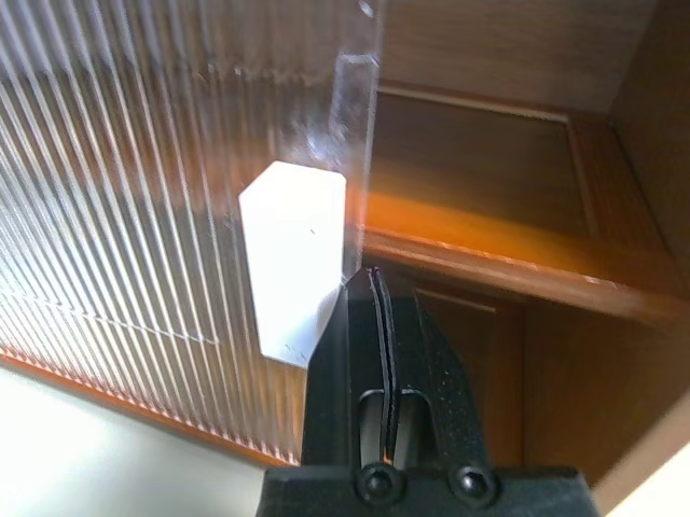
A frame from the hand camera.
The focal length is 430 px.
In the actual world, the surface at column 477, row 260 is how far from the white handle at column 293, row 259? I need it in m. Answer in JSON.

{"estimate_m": 0.048}

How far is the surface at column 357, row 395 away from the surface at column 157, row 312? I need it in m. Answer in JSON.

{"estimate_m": 0.115}

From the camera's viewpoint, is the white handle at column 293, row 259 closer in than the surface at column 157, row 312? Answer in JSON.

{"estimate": true}

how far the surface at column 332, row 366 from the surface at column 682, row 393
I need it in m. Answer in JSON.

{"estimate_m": 0.088}

